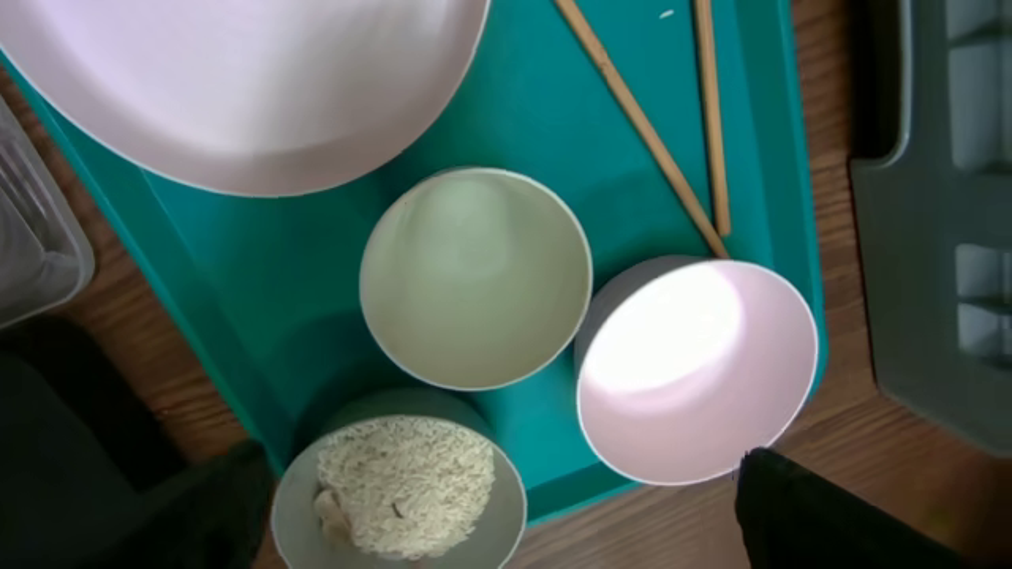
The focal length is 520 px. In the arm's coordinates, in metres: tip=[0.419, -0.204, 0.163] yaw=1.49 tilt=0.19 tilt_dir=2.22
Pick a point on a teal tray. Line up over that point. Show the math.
Teal tray: at (522, 128)
Spot straight below the gripper: (458, 248)
Error right in the picture ≈ 0.031 m
Error up in the picture ≈ 0.055 m
Picture right, in the arm's axes = (cos(yaw), sin(yaw)) = (cos(1.49), sin(1.49)) = (0.081, 0.997)
Picture up, in the arm's axes = (-sin(yaw), cos(yaw)) = (-0.997, 0.081)
Move = error right × picture right + error up × picture up = 0.031 × (0.081, 0.997) + 0.055 × (-0.997, 0.081) = (-0.052, 0.035) m
Target = tip + move = (0.419, -0.204) + (-0.052, 0.035) = (0.367, -0.169) m
Distance to move = √((-0.052)² + 0.035²) = 0.063 m
Lined up to begin with (within 0.02 m)? 0.063 ≥ 0.02, so no
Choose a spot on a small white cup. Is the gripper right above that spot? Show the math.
Small white cup: at (473, 277)
Spot straight below the gripper: (458, 248)
Error right in the picture ≈ 0.007 m
Error up in the picture ≈ -0.014 m
Picture right, in the arm's axes = (cos(yaw), sin(yaw)) = (cos(1.49), sin(1.49)) = (0.081, 0.997)
Picture up, in the arm's axes = (-sin(yaw), cos(yaw)) = (-0.997, 0.081)
Move = error right × picture right + error up × picture up = 0.007 × (0.081, 0.997) + (-0.014) × (-0.997, 0.081) = (0.015, 0.006) m
Target = tip + move = (0.419, -0.204) + (0.015, 0.006) = (0.434, -0.198) m
Distance to move = √(0.015² + 0.006²) = 0.016 m
Lined up (within 0.02 m)? 0.016 < 0.02, so yes
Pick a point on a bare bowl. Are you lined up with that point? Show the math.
Bare bowl: at (694, 372)
Spot straight below the gripper: (458, 248)
Error right in the picture ≈ 0.133 m
Error up in the picture ≈ -0.077 m
Picture right, in the arm's axes = (cos(yaw), sin(yaw)) = (cos(1.49), sin(1.49)) = (0.081, 0.997)
Picture up, in the arm's axes = (-sin(yaw), cos(yaw)) = (-0.997, 0.081)
Move = error right × picture right + error up × picture up = 0.133 × (0.081, 0.997) + (-0.077) × (-0.997, 0.081) = (0.088, 0.126) m
Target = tip + move = (0.419, -0.204) + (0.088, 0.126) = (0.507, -0.078) m
Distance to move = √(0.088² + 0.126²) = 0.154 m
Lined up (within 0.02 m)? 0.154 ≥ 0.02, so no
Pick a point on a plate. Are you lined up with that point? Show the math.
Plate: at (253, 79)
Spot straight below the gripper: (458, 248)
Error right in the picture ≈ -0.082 m
Error up in the picture ≈ 0.074 m
Picture right, in the arm's axes = (cos(yaw), sin(yaw)) = (cos(1.49), sin(1.49)) = (0.081, 0.997)
Picture up, in the arm's axes = (-sin(yaw), cos(yaw)) = (-0.997, 0.081)
Move = error right × picture right + error up × picture up = -0.082 × (0.081, 0.997) + 0.074 × (-0.997, 0.081) = (-0.080, -0.076) m
Target = tip + move = (0.419, -0.204) + (-0.080, -0.076) = (0.339, -0.280) m
Distance to move = √((-0.080)² + (-0.076)²) = 0.110 m
Lined up (within 0.02 m)? 0.110 ≥ 0.02, so no
